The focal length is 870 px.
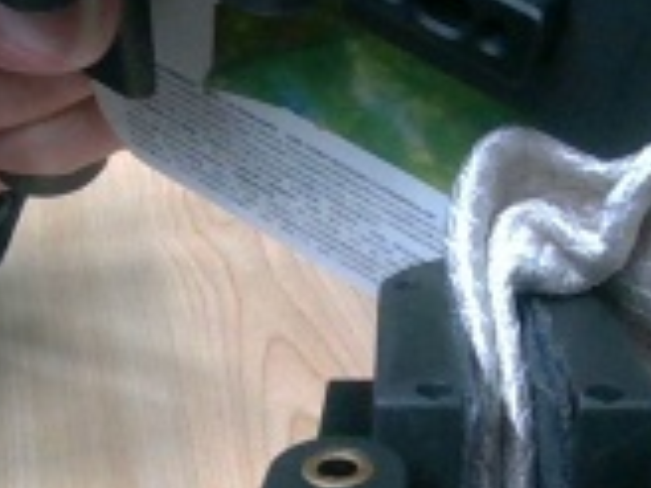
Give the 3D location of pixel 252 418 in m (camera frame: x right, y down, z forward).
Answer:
(-0.020, 0.048, 0.238)

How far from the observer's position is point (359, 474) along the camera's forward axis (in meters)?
0.070

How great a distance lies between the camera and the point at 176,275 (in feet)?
0.919

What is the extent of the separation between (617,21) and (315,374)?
0.190m

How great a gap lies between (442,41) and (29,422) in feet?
0.704

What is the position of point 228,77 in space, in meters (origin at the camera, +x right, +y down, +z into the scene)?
(-0.011, -0.020, 0.105)

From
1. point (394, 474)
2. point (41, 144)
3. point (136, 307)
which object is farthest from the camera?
point (136, 307)

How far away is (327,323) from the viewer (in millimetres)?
256

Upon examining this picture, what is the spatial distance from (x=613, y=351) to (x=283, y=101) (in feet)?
0.163

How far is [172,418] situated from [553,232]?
17.5 cm

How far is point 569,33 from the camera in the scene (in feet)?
0.216

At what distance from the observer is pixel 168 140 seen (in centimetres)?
12.1

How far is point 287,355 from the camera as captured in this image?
251 mm

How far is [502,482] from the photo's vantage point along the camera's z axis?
0.272 feet

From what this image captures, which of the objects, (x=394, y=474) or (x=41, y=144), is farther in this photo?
(x=41, y=144)

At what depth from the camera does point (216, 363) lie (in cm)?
25.3

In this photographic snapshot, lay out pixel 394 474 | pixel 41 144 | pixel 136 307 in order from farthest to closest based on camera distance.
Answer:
pixel 136 307, pixel 41 144, pixel 394 474

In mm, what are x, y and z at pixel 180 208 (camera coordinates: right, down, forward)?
(-49, -12, 302)

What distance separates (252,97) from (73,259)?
201 mm

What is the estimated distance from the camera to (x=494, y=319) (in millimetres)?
89

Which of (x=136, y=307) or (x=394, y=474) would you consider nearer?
(x=394, y=474)

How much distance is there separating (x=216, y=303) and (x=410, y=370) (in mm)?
194
